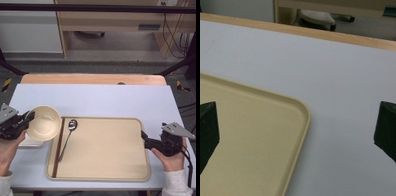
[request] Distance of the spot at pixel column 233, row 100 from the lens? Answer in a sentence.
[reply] Along the camera's viewing axis, the spot at pixel column 233, row 100 is 25.7 centimetres out.
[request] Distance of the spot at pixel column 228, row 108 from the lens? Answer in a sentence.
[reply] Along the camera's viewing axis, the spot at pixel column 228, row 108 is 24.5 centimetres out.
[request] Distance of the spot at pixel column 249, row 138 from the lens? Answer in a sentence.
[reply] Along the camera's viewing axis, the spot at pixel column 249, row 138 is 21.3 centimetres out.
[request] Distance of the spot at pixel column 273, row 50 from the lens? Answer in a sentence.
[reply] Along the camera's viewing axis, the spot at pixel column 273, row 50 is 36.5 centimetres out.
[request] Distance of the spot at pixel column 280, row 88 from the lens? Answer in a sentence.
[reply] Along the camera's viewing axis, the spot at pixel column 280, row 88 is 28.3 centimetres out.
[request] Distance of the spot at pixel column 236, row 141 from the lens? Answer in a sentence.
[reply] Along the camera's viewing axis, the spot at pixel column 236, row 141 is 20.9 centimetres out.
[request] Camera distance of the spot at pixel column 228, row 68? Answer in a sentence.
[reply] The spot at pixel column 228, row 68 has a depth from the camera of 31.3 centimetres.
